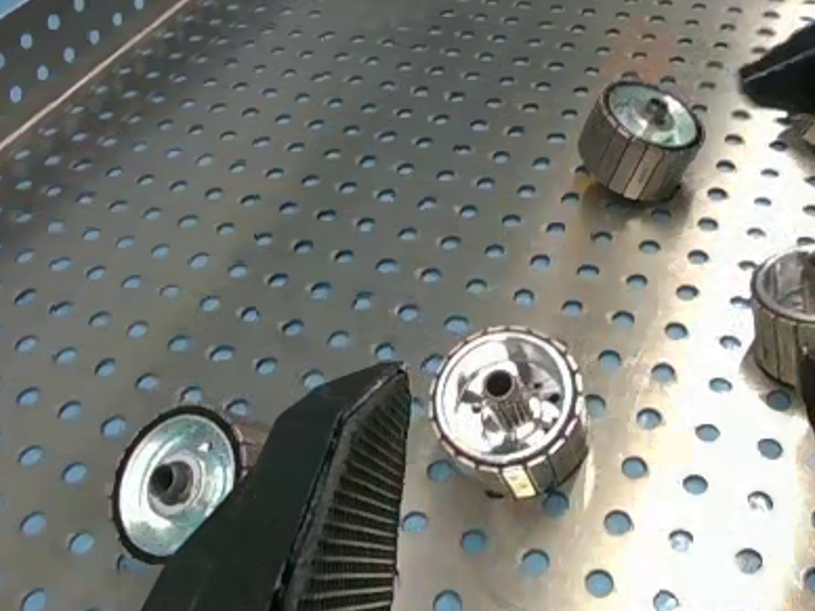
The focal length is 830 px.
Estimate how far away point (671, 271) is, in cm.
25.2
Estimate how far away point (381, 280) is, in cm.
26.2
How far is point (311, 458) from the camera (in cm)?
7.8
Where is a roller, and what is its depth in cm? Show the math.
Pixel: (511, 412)
Endpoints: (509, 328), (509, 494)
Size in pixels = 494 - 328 = 166 px
Actual size ≈ 4.2 cm
Depth = focal length * actual size / size in pixels = 830 * 4.2 / 166 = 21.0 cm
